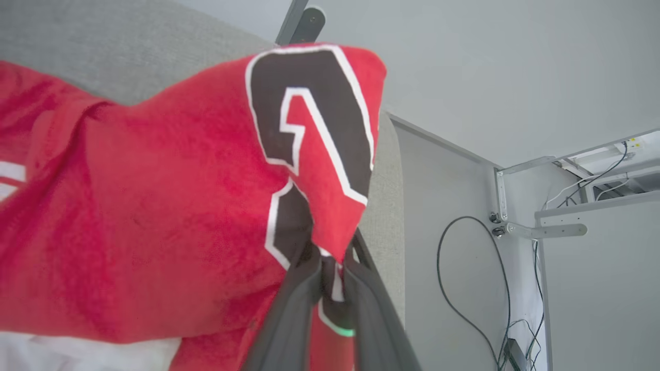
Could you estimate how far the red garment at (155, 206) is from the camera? Roughly 171 mm.
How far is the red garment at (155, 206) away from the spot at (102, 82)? Roughly 107 mm.
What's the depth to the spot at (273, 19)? Roughly 429 mm.
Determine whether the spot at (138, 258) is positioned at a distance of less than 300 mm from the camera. Yes.
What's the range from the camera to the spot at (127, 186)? Roughly 168 mm.
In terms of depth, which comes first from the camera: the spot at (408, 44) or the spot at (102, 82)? The spot at (102, 82).
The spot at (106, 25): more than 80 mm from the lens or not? Yes.
